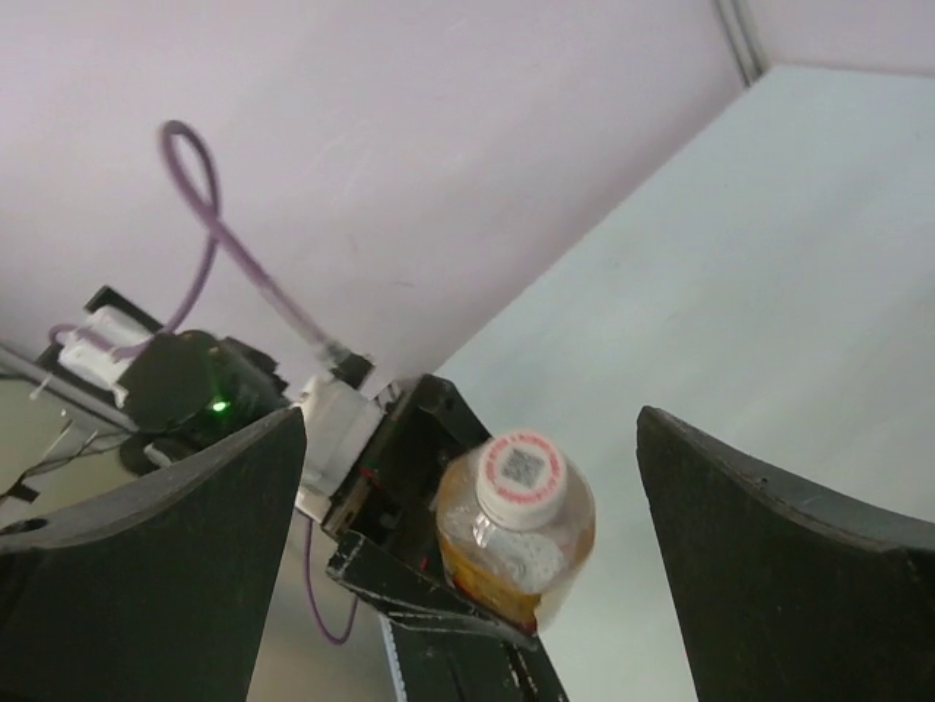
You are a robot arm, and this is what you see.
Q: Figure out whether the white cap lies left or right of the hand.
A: right
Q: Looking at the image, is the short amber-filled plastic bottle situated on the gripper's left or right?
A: right
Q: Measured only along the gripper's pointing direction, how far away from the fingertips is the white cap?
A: 17 mm
